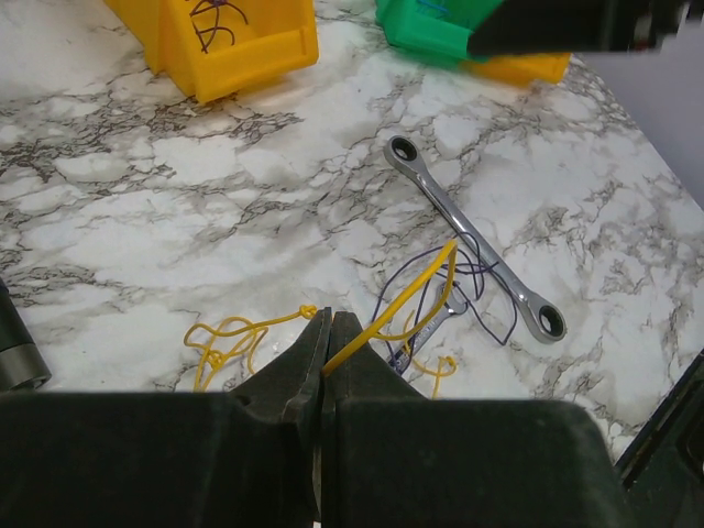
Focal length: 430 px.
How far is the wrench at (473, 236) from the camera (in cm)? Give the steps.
True size ≈ 23.1 cm
Opposite edges: (391, 138), (559, 339)
Size in the image = √((559 − 391)² + (339 − 138)²) = 262 px
Depth = focal length × true size / size in the image = 430 × 23.1 / 262 = 37.9 cm
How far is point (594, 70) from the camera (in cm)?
67.2
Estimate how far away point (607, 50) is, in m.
0.22
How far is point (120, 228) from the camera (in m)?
0.27
